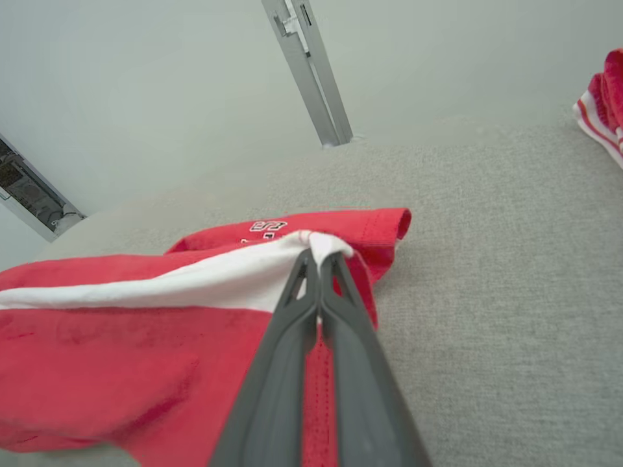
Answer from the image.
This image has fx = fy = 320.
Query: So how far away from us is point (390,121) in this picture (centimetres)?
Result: Around 66.4 cm.
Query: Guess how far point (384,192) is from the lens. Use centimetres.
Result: Around 28.3 cm.
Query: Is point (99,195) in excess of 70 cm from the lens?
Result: Yes.
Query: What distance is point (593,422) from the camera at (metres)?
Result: Around 0.126 m.
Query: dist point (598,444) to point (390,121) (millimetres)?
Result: Around 629 mm.
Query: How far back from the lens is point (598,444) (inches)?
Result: Around 4.8 in.
